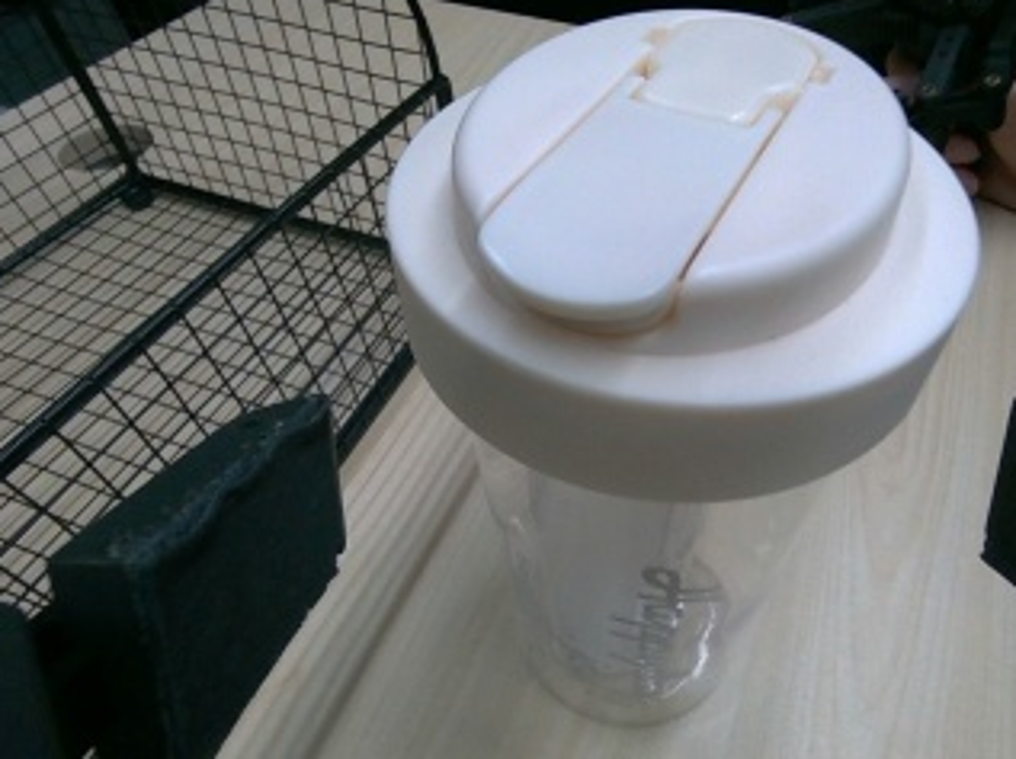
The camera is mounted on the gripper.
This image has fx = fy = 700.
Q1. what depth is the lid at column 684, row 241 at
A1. Approximately 7.8 centimetres

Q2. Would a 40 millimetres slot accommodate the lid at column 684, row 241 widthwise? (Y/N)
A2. N

